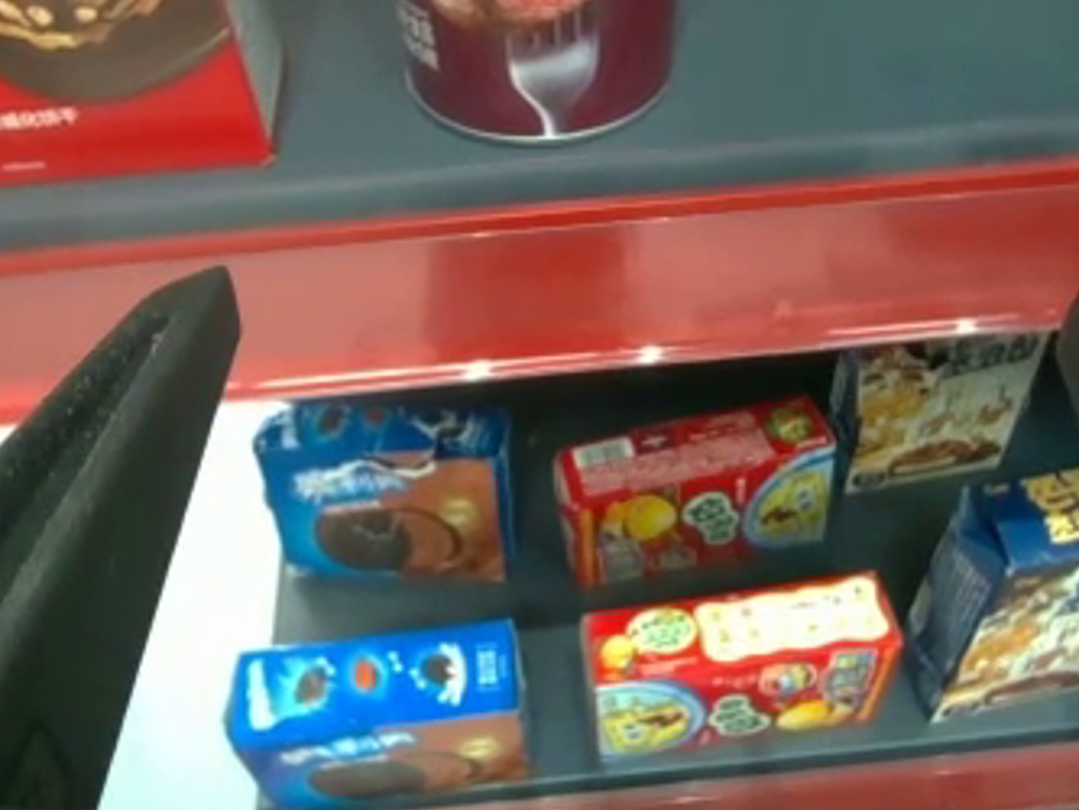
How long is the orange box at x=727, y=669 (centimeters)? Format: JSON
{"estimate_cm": 13.8}

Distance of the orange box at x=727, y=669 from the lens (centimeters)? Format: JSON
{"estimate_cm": 46.8}

